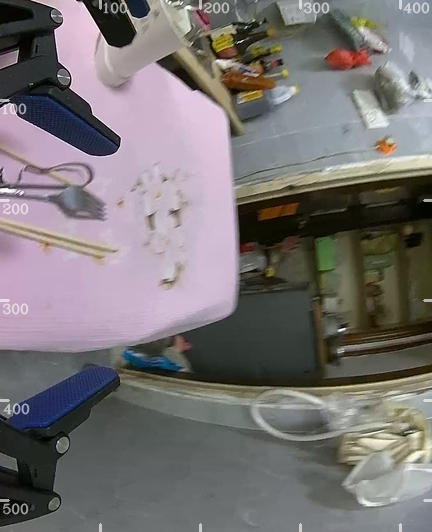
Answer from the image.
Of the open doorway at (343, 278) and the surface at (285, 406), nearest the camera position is the surface at (285, 406).
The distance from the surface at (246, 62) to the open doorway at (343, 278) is 67.1 inches.
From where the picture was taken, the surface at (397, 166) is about 24.6 inches away.
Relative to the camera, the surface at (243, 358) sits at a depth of 46.9 inches.
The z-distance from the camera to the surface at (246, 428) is 29.3 inches.
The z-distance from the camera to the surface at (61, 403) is 2.6 inches.
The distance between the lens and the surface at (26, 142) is 6.3 inches.
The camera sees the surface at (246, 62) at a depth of 30.9 inches.
